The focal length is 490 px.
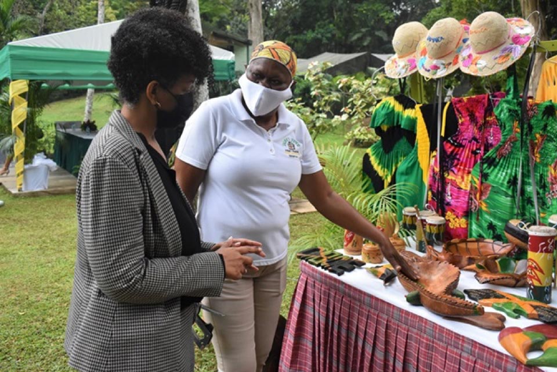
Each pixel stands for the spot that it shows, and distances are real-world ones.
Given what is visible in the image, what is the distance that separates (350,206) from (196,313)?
87cm

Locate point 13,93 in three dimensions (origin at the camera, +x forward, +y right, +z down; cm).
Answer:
(749, -405, -141)

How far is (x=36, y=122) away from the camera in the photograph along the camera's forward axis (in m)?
9.09

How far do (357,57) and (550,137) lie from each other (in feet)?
66.6

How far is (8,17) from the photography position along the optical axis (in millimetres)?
9484

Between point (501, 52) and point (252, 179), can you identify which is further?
point (501, 52)

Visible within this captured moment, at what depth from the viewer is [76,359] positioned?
1.14 metres

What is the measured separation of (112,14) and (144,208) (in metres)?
23.6

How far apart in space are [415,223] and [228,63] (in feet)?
22.3

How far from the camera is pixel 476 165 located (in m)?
2.33

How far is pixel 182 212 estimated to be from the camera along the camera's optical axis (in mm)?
1234

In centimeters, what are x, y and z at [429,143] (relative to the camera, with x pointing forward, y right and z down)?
(259, 80, -22)

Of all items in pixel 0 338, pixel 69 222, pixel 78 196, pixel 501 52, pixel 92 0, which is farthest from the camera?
pixel 92 0

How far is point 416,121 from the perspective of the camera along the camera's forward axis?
8.86 feet

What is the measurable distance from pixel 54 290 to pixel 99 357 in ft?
11.1

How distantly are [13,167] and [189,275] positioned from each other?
10774 millimetres

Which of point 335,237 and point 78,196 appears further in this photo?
point 335,237

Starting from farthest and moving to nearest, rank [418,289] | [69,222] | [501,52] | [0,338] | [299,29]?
[299,29]
[69,222]
[0,338]
[501,52]
[418,289]

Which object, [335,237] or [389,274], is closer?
[389,274]

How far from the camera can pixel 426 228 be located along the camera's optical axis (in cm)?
224

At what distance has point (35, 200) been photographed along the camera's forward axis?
7742 millimetres

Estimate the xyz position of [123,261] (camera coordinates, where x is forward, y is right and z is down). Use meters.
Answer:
(1.06, -0.34, 0.16)

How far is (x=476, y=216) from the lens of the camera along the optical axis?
234 centimetres
